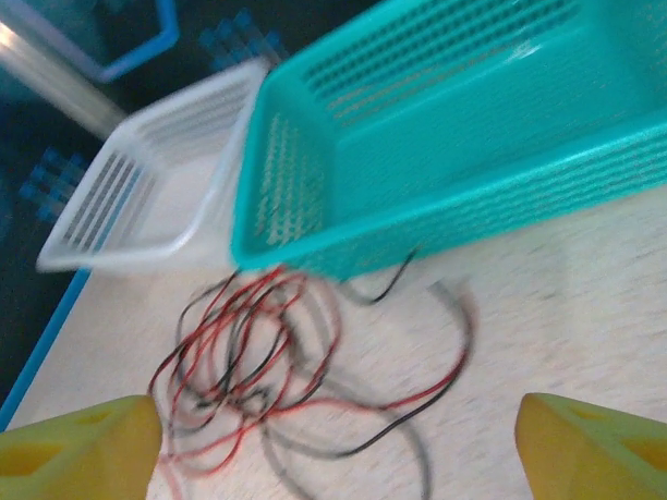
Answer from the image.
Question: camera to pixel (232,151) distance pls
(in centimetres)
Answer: 42.9

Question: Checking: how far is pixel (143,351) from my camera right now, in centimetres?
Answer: 52.2

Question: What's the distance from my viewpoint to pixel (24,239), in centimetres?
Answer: 70.9

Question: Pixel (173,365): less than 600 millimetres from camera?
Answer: yep

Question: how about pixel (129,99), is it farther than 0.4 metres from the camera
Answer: yep

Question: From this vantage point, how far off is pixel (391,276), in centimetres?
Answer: 37.6

